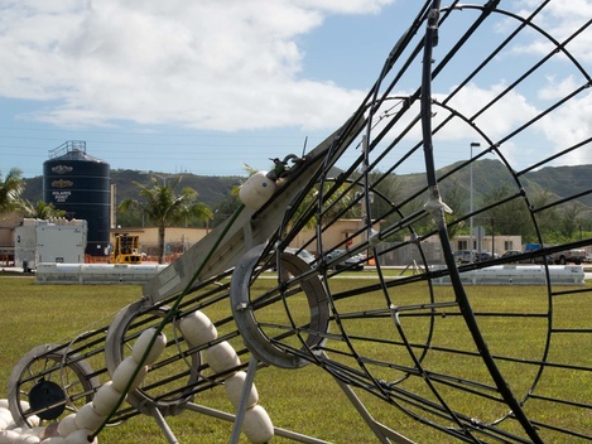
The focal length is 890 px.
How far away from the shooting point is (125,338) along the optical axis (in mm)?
6475

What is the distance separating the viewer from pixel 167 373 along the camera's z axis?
10781 millimetres

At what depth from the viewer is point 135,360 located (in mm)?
5590

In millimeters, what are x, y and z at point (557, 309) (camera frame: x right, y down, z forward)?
(5901, 1984, 19765)

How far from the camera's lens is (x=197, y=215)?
6551cm

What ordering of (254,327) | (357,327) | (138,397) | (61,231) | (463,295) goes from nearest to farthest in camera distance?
(463,295) → (254,327) → (138,397) → (357,327) → (61,231)

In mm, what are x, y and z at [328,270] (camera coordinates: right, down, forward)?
(187, 272, 5000)

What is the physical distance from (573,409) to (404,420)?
63.9 inches

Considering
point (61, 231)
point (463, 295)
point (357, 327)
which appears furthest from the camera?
point (61, 231)

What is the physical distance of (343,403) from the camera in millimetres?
8640

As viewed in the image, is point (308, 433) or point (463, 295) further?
point (308, 433)

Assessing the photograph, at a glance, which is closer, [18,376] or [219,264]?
[219,264]

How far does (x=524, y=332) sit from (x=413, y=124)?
11.2m

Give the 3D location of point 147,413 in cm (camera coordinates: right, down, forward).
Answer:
(-104, 134, 637)

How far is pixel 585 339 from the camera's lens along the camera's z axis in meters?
13.5

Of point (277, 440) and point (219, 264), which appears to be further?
point (277, 440)

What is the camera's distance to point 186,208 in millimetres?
60479

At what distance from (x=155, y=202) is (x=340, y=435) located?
1941 inches

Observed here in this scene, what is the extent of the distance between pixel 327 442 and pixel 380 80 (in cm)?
328

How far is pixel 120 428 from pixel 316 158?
363cm

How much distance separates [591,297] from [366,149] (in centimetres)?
2129

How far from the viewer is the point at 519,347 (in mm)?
12667

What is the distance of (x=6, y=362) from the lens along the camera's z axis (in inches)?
470
